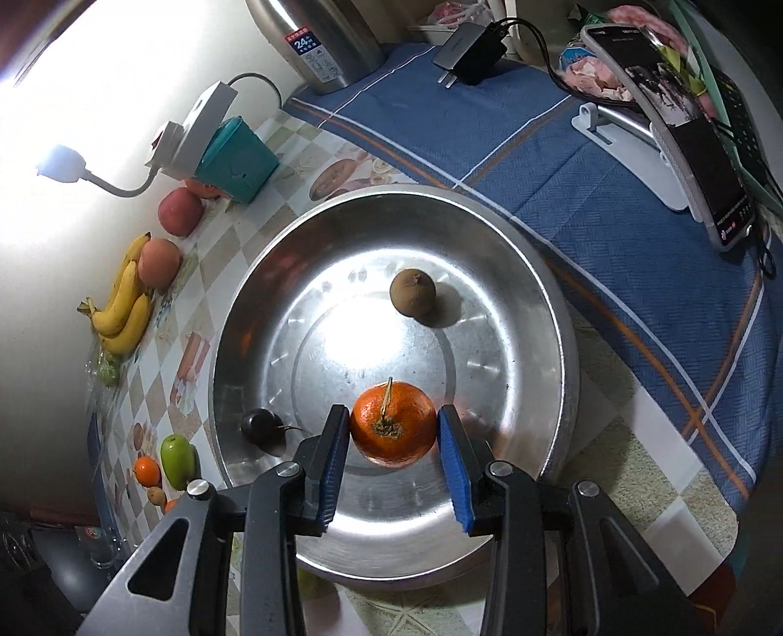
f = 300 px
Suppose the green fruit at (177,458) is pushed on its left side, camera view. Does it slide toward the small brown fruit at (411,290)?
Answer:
yes
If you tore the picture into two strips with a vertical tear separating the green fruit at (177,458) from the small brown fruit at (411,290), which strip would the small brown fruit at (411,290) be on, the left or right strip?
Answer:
right
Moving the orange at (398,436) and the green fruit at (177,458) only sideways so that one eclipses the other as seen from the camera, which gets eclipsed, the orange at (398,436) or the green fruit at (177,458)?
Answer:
the green fruit
